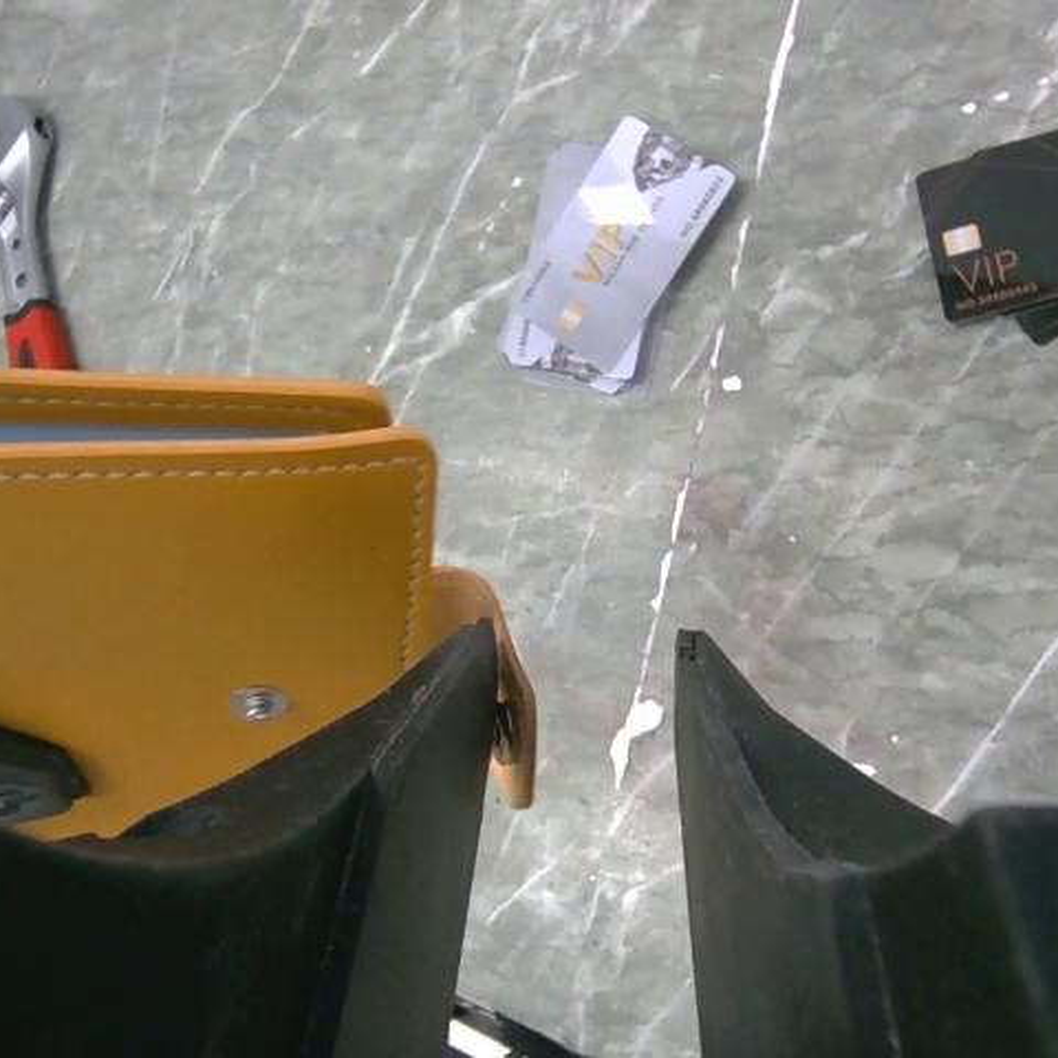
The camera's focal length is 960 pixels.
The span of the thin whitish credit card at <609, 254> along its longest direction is 8.5 cm.
